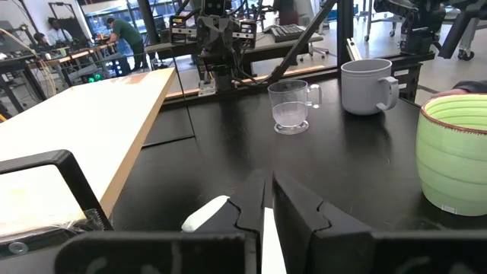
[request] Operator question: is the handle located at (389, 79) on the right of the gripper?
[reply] Yes
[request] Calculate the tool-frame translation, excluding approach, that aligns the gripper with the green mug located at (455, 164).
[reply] 17.6 centimetres right, 3.9 centimetres down
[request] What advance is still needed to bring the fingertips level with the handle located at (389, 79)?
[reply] 32.2 centimetres
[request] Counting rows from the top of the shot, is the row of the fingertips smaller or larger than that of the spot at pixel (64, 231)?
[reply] Smaller
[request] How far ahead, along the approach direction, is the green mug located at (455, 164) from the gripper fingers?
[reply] 10.0 centimetres
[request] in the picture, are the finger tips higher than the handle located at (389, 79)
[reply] No
